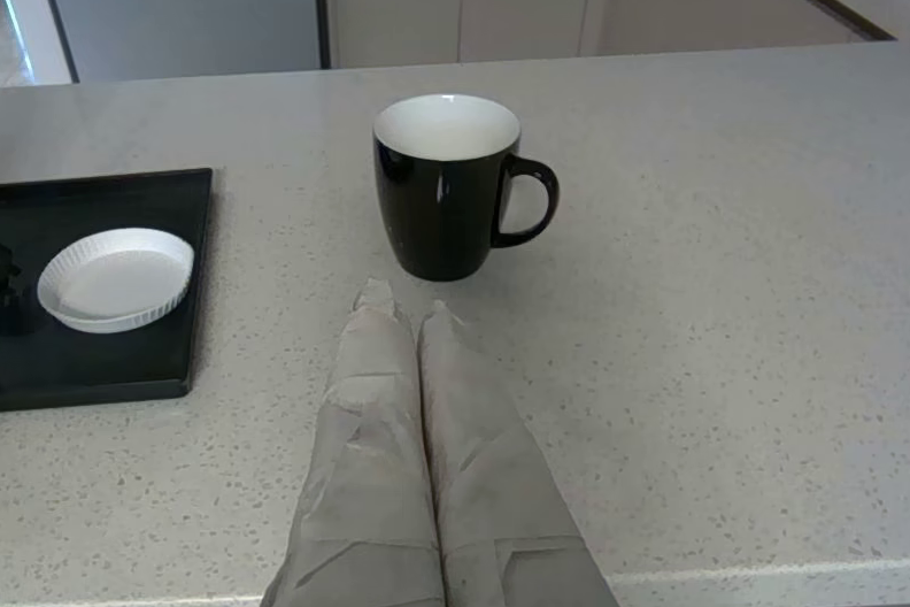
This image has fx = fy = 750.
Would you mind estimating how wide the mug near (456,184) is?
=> I'd put it at 0.093 m.
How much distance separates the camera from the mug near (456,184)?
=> The camera is 0.425 m from the mug near (456,184).
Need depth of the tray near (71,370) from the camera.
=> It's about 0.434 m away.
